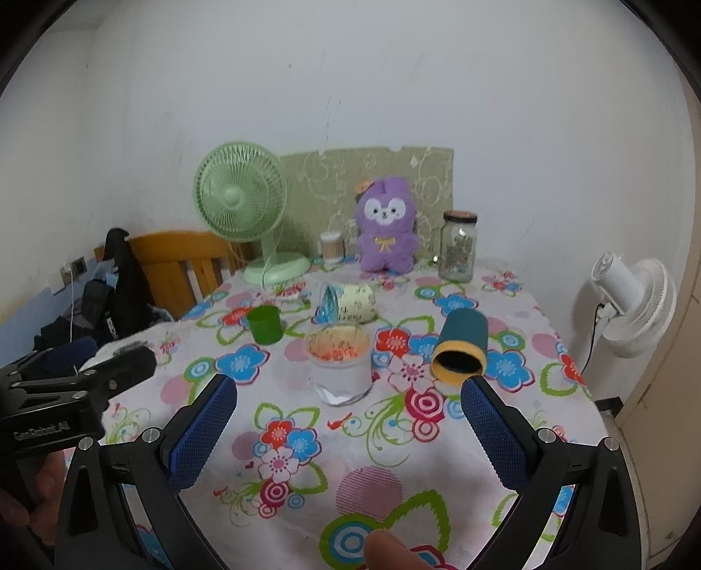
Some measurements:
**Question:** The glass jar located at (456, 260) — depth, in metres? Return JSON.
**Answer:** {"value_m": 0.519}

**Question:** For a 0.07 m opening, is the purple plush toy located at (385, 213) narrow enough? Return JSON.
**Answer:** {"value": false}

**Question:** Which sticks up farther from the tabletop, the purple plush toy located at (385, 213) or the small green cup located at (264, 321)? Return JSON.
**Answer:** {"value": "purple plush toy"}

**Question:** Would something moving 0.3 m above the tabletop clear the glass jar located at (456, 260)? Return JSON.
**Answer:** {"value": true}

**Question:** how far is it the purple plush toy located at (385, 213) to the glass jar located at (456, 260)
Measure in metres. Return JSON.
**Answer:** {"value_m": 0.184}

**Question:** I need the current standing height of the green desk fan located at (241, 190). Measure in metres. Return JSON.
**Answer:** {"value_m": 0.308}

